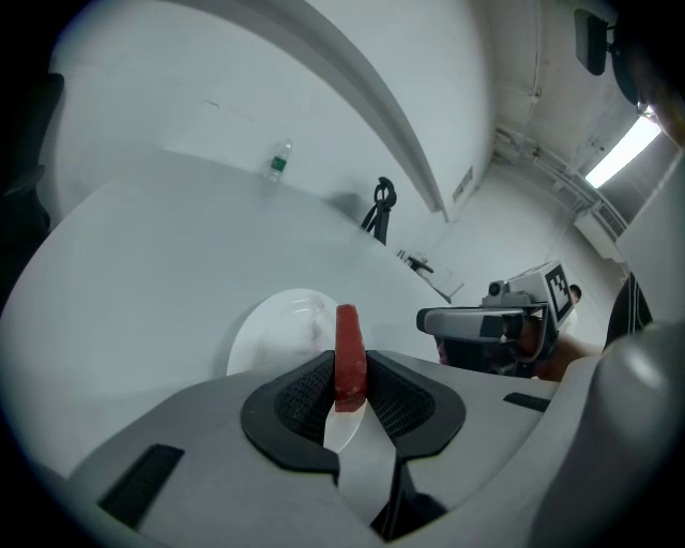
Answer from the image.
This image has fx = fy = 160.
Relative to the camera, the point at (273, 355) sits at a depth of 12.1 cm.
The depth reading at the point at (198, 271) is 13.9 cm.
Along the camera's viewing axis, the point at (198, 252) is 15.7 cm out.
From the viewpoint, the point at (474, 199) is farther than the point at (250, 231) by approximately 207.0 cm.
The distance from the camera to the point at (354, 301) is 26.2 cm.
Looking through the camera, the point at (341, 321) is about 11.7 cm away.
